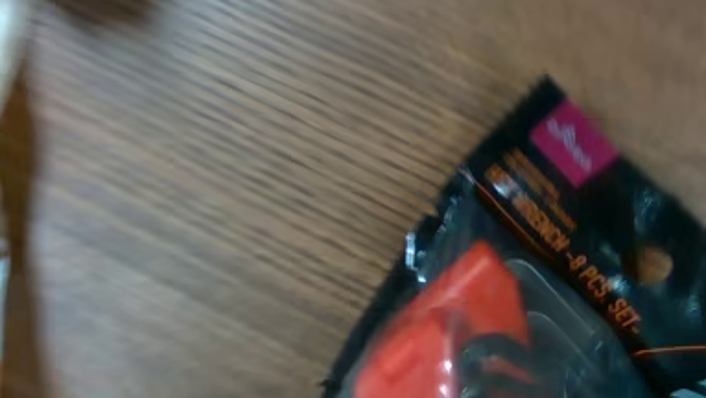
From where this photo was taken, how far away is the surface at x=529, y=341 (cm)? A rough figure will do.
~11 centimetres
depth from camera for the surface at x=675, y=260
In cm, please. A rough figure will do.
~11 centimetres
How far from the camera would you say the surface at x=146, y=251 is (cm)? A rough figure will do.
~15 centimetres
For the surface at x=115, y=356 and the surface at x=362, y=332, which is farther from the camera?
the surface at x=115, y=356
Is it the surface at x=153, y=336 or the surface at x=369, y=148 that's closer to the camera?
the surface at x=369, y=148
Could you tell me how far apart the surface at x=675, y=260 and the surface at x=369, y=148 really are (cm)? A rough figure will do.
~7 centimetres
